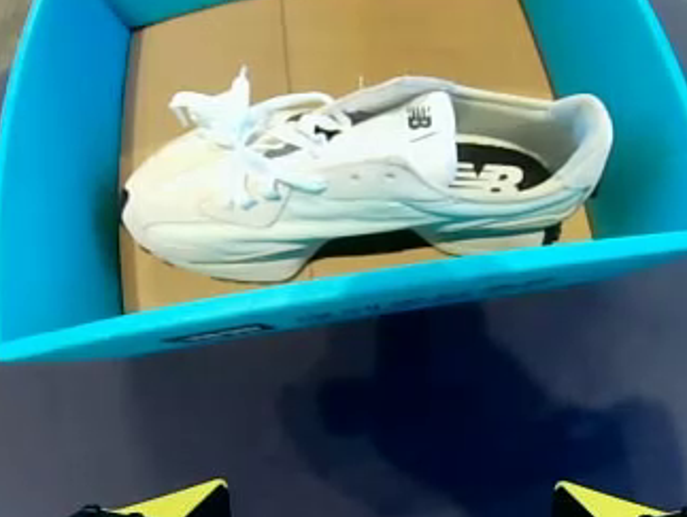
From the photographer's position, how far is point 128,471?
0.938 ft

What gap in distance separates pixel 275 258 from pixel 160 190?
8.3 cm

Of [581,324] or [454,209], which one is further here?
[581,324]

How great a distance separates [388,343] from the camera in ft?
0.969

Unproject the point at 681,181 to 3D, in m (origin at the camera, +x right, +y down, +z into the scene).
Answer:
(0.183, -0.051, 0.194)

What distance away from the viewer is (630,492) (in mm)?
263

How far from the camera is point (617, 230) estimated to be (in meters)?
0.270

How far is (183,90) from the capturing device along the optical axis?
33.8cm

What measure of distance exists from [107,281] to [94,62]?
17.5 centimetres

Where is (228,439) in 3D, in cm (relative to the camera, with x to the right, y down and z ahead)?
(-8.3, 12.3, 28.8)

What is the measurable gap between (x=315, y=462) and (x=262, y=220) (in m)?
0.166

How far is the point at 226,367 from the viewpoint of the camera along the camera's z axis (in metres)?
0.297

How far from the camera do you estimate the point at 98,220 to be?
29.3cm

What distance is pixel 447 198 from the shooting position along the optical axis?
20.9 cm

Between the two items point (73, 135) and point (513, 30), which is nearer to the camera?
point (73, 135)

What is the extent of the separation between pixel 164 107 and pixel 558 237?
324 mm

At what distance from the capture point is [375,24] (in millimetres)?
342

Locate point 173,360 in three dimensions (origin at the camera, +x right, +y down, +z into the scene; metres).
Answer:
(-0.123, 0.069, 0.299)

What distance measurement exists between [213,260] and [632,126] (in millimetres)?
272

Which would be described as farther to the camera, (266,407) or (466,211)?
(266,407)

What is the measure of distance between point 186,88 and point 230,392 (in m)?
0.243
